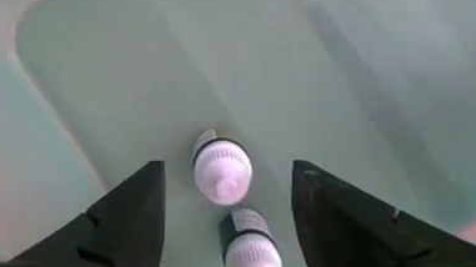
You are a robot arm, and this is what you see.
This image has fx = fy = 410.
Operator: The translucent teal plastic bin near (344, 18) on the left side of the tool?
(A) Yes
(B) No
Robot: (B)
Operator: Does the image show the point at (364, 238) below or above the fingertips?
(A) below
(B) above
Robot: (A)
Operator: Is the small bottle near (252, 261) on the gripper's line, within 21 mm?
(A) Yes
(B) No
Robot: (B)
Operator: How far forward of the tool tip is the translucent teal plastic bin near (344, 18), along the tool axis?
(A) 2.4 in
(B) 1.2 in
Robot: (A)
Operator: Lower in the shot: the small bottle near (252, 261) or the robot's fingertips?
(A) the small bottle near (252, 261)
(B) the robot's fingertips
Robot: (A)
